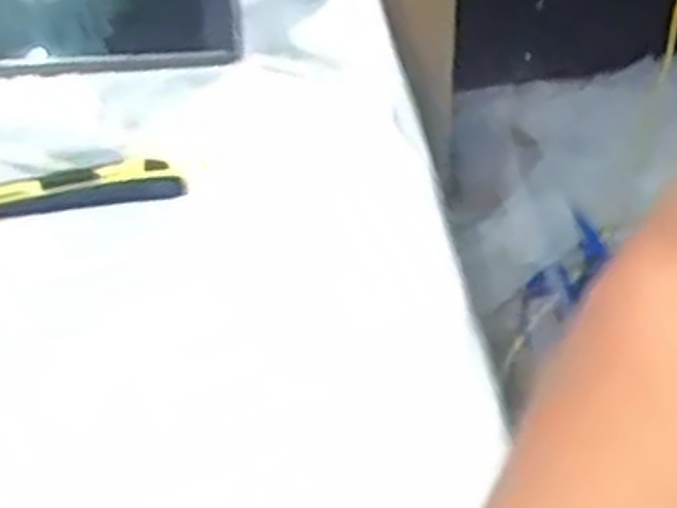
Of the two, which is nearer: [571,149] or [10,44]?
[10,44]

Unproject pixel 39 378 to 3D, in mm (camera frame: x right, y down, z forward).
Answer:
(-186, 78, 711)

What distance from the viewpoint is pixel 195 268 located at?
2.237 feet

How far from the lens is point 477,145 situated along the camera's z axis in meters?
1.682

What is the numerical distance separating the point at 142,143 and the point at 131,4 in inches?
4.82

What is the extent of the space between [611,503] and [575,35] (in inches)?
59.84

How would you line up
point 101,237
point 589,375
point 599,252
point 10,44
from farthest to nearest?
1. point 599,252
2. point 10,44
3. point 101,237
4. point 589,375

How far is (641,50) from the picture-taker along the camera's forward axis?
1.839 meters

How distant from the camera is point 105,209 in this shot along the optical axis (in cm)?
67.3

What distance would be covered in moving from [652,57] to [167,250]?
1355mm

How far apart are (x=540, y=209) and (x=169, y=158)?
102.5cm

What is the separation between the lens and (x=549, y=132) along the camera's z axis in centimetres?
169.8

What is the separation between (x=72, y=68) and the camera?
0.734m

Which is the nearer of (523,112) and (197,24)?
(197,24)

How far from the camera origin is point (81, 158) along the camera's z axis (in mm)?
700

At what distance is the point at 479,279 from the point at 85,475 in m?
0.951

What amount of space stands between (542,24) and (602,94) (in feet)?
0.481

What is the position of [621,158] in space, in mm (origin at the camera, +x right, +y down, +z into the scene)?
(420, -142, 1660)

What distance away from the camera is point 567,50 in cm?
176.0

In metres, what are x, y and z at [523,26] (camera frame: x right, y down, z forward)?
(0.277, -0.340, 1.679)

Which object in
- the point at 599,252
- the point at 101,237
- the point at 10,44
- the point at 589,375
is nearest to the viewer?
the point at 589,375

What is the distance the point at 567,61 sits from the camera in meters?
1.769

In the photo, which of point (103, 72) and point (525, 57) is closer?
point (103, 72)
